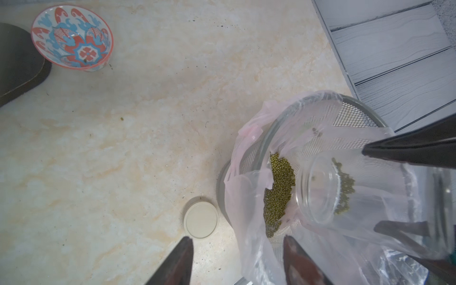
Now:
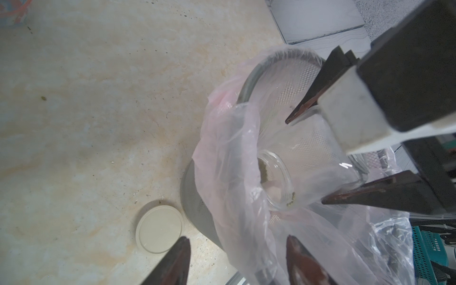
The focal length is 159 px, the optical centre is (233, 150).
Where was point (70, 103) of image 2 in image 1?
[138, 121]
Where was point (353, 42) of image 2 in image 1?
[414, 24]
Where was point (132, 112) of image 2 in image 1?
[179, 124]
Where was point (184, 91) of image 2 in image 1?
[220, 101]
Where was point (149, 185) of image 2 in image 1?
[193, 184]
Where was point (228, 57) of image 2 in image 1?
[261, 61]
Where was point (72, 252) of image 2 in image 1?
[143, 230]
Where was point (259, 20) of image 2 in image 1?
[297, 12]
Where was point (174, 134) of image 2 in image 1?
[212, 141]
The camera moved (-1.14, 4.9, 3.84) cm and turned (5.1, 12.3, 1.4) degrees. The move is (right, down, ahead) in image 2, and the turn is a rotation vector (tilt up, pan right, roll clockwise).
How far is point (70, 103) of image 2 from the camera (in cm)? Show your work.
Match in image 1: (138, 121)
Lens distortion: small
With the camera's turn undone = (138, 121) rotated by (-5.1, -12.3, -1.4) degrees = (85, 135)
Parallax in y = 135 - 103 = 32 px
Pixels from centre = 135 - 150 = -15 px
Depth = (focal length * move down - pixels from centre * move ahead) / parallax = (159 * 4.9 - (-15) * 3.84) / 32 = (779.1 - (-57.6)) / 32 = 836.7 / 32 = 26.1 cm
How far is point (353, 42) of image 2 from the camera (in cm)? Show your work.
Match in image 1: (414, 24)
Lens distortion: small, but non-square pixels can throw off triangulation
Depth by eye ~ 56.7 cm
